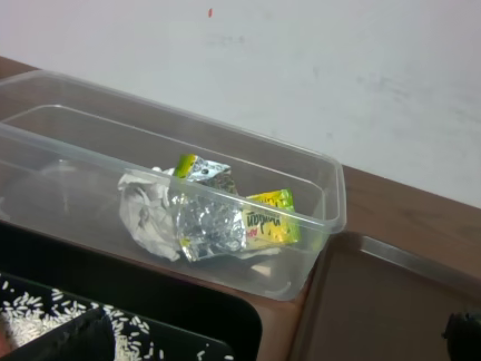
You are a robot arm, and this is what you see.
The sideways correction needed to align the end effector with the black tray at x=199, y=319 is 6.0 centimetres left.
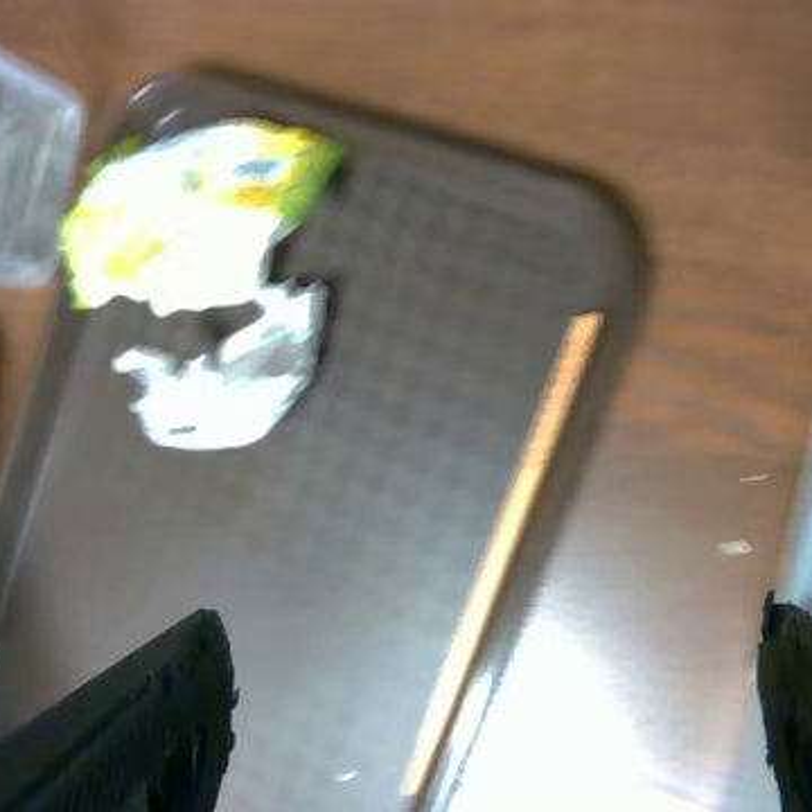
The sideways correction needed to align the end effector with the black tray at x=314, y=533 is 8.5 centimetres left.
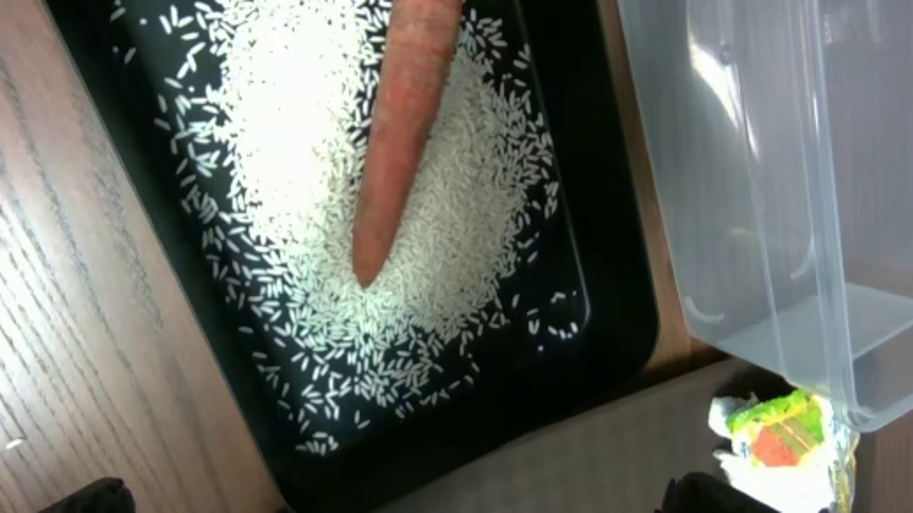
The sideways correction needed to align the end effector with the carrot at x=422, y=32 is 0.9 centimetres right.
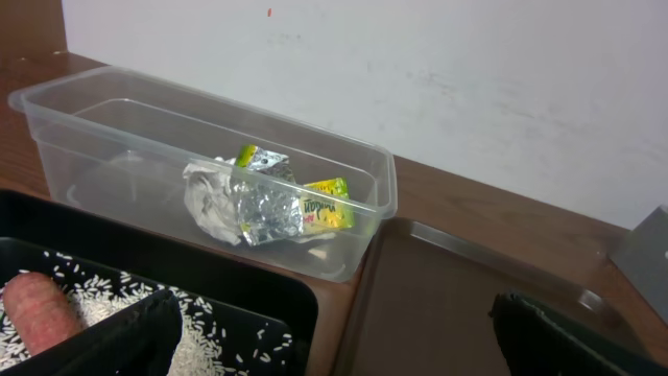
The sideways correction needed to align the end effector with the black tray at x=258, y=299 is 6.3 centimetres left.
